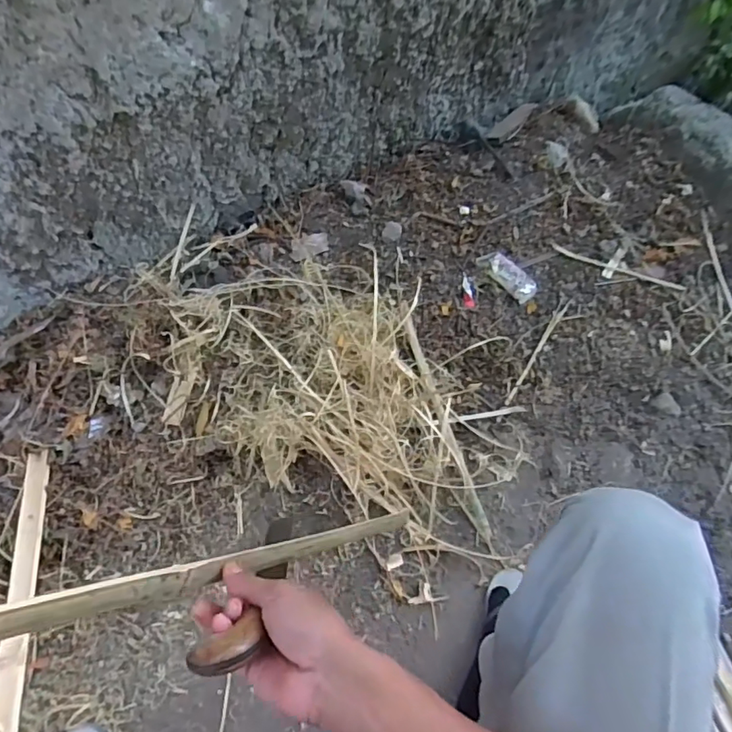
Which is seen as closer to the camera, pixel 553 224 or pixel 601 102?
pixel 553 224

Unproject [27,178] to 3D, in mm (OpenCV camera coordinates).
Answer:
(-490, -272, 759)

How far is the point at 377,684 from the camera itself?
338 mm

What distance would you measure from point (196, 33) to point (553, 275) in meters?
0.778

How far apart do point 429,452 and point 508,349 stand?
279mm

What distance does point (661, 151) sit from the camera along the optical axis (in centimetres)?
129.4

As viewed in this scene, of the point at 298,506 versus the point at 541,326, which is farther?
the point at 541,326

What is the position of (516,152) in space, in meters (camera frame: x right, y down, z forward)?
(0.347, -0.493, 1.212)

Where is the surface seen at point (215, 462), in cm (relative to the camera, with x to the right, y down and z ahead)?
(-24.3, 15.6, 84.9)

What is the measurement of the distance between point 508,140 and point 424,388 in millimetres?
682

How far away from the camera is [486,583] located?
31.07 inches

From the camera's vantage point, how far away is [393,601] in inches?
30.71

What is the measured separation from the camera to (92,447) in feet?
2.713

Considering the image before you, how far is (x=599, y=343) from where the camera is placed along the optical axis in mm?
1023

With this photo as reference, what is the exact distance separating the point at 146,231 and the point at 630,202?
3.459 ft

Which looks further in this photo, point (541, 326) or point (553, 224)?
point (553, 224)

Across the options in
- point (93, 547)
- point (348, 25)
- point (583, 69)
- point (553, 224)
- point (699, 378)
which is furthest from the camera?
point (583, 69)

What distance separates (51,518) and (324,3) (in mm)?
914

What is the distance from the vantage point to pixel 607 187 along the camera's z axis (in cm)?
122.3

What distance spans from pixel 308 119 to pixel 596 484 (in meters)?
0.841

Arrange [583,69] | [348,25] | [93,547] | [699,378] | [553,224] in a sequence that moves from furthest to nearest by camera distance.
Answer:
[583,69], [553,224], [699,378], [348,25], [93,547]

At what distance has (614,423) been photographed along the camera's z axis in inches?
37.52

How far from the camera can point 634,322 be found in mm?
1071
